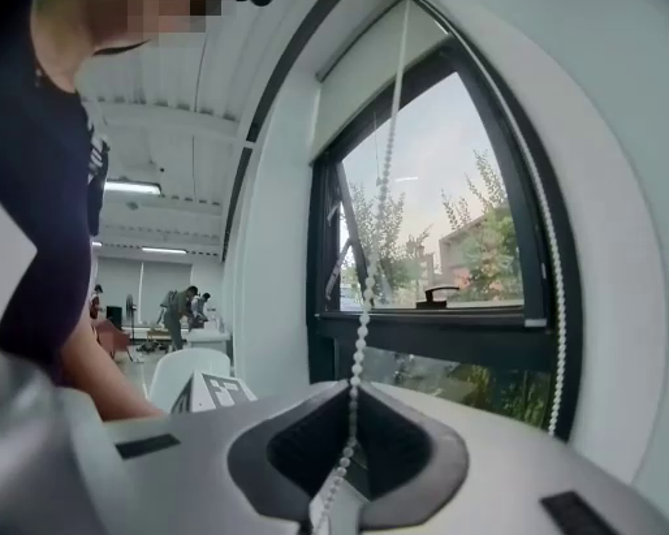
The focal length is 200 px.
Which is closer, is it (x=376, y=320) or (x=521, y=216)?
(x=521, y=216)

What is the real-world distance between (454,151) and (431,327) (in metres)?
0.519

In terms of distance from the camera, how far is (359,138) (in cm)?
78.7

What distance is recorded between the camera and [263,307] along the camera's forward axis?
682 mm

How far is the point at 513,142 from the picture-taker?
230 millimetres

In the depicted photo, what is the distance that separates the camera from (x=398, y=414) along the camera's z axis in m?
0.062

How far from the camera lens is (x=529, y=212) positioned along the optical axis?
218 mm

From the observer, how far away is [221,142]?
192.0 cm

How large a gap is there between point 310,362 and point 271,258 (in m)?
0.434

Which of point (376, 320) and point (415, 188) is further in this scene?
point (415, 188)

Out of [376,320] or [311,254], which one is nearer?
[376,320]

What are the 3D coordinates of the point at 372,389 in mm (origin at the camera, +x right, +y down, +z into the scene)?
(18, 61, 85)

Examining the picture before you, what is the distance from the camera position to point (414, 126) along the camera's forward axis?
0.590 meters

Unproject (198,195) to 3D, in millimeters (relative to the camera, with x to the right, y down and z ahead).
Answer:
(-2278, -1216, 2930)

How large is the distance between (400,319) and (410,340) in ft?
0.181

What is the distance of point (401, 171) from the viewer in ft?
2.158

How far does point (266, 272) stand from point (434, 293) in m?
0.593
